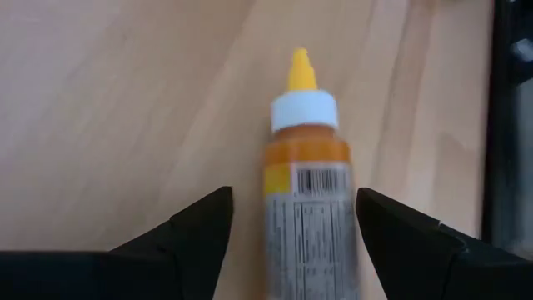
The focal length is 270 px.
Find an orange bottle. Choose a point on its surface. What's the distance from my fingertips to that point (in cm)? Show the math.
Where the fingertips would meet: pixel (293, 199), depth ≈ 11.0 cm
Orange bottle: pixel (308, 184), depth ≈ 9.1 cm
Forward = object depth − fingertip depth = 9.1 − 11.0 = -1.9 cm
Right of the fingertips ≈ 0.3 cm
Down from the fingertips ≈ -0.8 cm
Total distance = √(forward² + right² + down²) = √((-1.9)² + 0.3² + (-0.8)²) = 2.1 cm
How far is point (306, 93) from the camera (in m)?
0.105
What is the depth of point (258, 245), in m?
0.114
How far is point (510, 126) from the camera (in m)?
0.210
